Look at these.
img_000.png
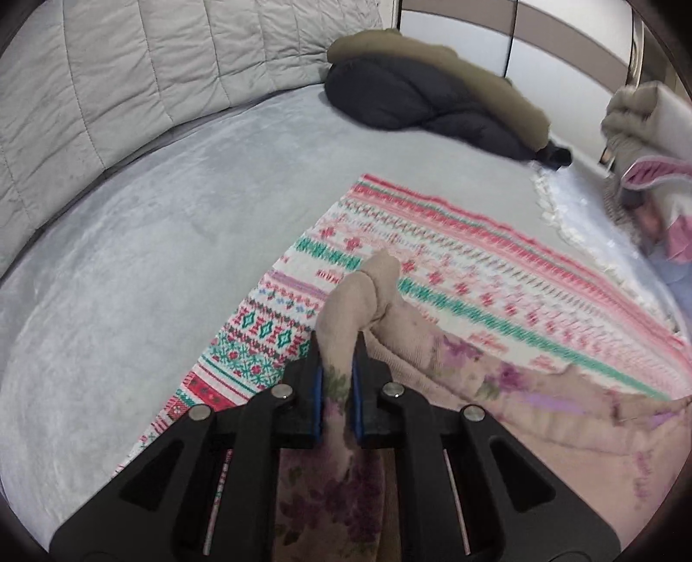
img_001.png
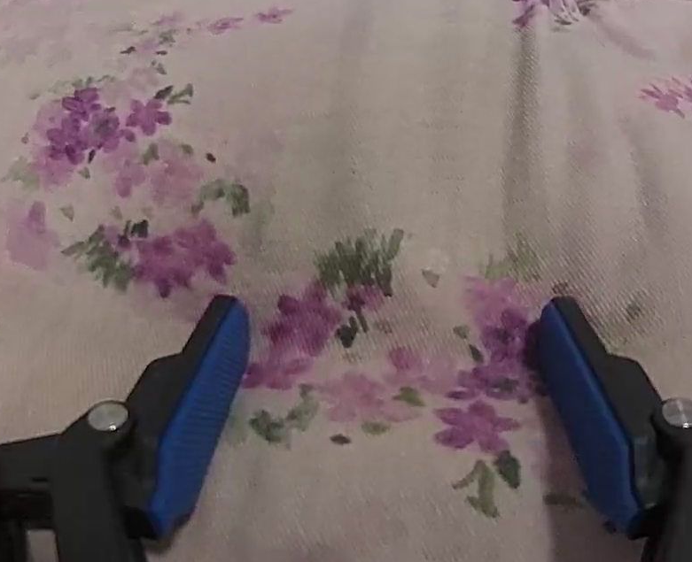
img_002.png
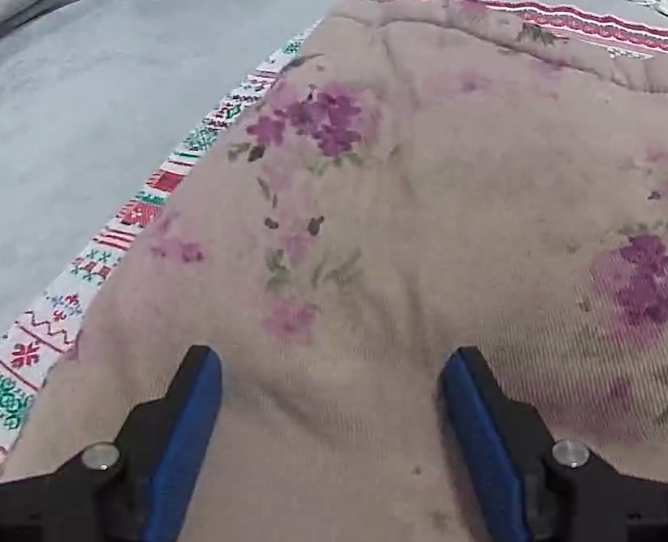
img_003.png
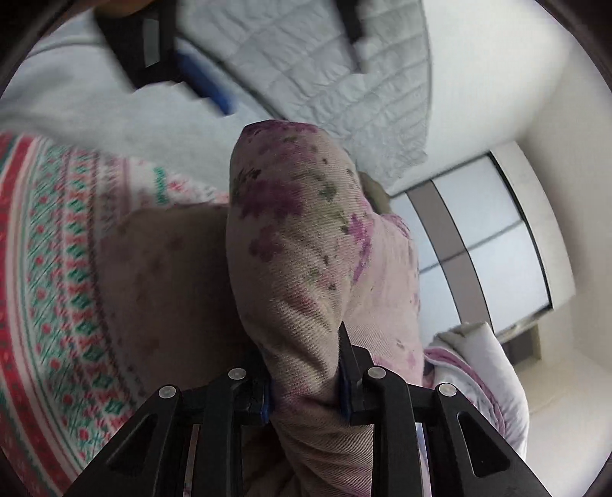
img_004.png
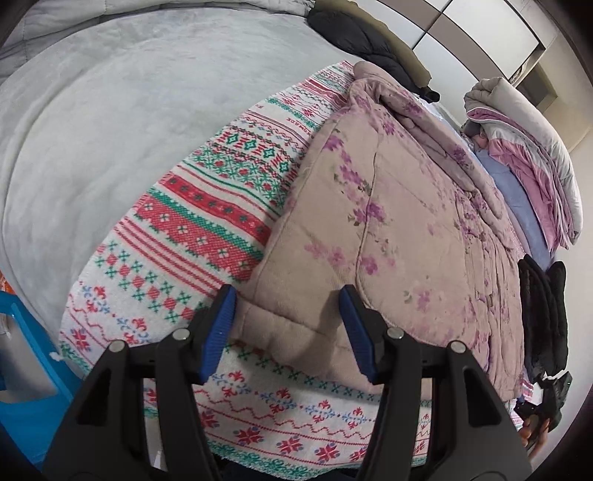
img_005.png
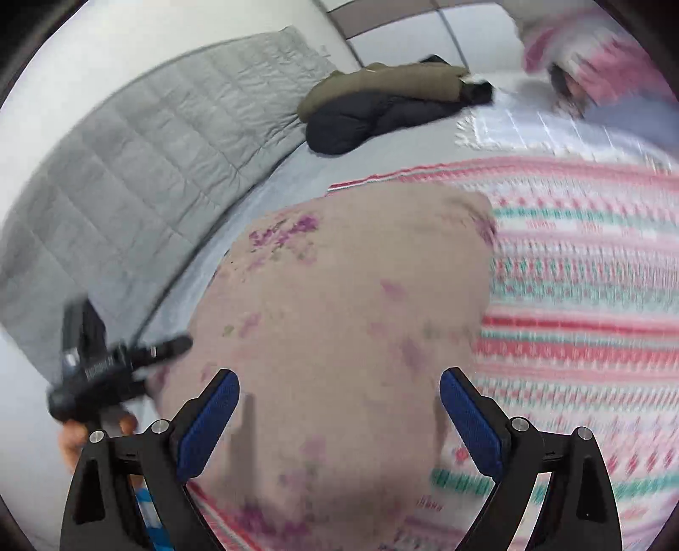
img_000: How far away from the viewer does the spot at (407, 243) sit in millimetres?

248 millimeters.

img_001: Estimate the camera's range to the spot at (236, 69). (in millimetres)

147 millimeters.

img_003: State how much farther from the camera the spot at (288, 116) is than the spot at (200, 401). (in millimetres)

474 millimeters.

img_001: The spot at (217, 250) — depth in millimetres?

120 millimeters.

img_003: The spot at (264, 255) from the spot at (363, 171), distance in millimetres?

1096 millimeters.

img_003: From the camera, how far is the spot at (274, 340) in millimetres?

74 millimeters.

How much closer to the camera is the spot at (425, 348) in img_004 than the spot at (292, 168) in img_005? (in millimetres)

661 millimeters.

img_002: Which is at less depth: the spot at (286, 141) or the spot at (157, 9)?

The spot at (286, 141).

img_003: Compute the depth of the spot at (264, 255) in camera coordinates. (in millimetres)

78 millimeters.

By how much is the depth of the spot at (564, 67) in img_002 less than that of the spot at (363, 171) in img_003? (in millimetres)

864 millimeters.

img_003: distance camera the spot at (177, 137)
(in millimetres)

229 millimeters.

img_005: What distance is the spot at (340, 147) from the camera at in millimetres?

612 millimeters.

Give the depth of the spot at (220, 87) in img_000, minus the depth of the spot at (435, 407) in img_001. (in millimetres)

268 millimeters.

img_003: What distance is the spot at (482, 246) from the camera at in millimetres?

1655 millimeters.

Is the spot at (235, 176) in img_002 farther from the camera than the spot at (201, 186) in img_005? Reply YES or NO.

NO.

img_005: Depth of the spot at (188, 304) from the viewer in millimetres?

526 millimeters.

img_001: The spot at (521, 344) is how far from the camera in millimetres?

105 millimeters.

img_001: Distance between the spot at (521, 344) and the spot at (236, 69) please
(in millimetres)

108 millimeters.

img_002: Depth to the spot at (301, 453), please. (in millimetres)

90 millimeters.

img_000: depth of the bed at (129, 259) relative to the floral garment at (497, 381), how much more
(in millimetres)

74 millimeters.

